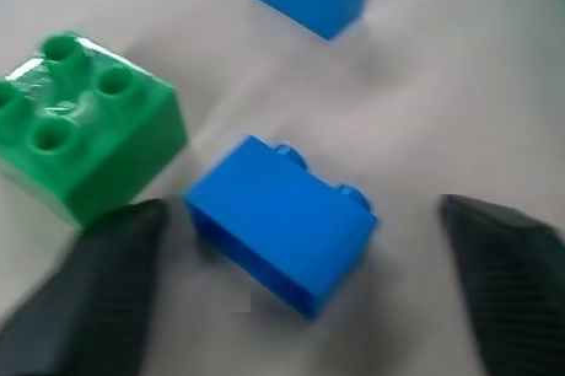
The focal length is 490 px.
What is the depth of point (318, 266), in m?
0.086
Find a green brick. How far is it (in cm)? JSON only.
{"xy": [69, 139], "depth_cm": 9.2}
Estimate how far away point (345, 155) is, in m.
0.115
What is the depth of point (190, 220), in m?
0.107
